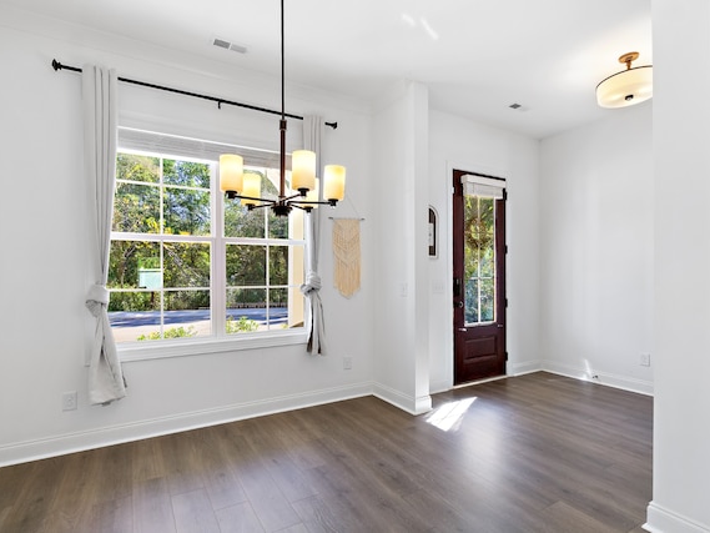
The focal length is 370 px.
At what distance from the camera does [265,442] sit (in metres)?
2.84

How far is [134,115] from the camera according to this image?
9.38ft

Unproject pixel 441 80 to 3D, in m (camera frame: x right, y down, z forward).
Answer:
(0.81, -1.76, 3.55)

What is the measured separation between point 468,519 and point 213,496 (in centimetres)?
144

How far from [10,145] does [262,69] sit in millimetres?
1965

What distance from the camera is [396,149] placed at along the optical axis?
12.3 ft

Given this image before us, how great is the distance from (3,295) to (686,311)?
13.1 feet

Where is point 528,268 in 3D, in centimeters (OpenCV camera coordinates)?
(229, 3, 500)

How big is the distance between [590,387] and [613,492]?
2.29m

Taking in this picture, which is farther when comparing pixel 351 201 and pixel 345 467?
pixel 351 201

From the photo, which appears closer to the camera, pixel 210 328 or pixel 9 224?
pixel 9 224

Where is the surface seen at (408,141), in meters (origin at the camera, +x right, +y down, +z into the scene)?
(0.51, -1.20, 3.58)

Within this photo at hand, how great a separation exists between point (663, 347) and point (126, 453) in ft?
11.1

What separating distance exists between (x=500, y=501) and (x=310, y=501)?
3.58 feet

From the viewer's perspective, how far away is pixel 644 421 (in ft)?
10.8

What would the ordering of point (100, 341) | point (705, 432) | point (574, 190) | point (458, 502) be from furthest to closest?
point (574, 190), point (100, 341), point (458, 502), point (705, 432)

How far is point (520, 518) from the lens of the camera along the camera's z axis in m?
2.00

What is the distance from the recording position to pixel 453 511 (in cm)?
206

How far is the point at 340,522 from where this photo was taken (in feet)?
6.42

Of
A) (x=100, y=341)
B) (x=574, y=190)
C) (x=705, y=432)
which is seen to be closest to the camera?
(x=705, y=432)

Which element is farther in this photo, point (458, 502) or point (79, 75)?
point (79, 75)

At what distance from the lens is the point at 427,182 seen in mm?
3608

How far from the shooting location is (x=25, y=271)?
2.51m
